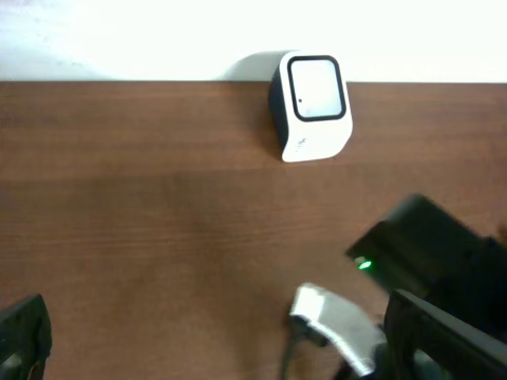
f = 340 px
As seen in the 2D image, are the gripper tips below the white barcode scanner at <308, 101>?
Yes
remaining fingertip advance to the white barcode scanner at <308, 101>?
Around 37.7 cm
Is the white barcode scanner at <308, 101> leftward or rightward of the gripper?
Right
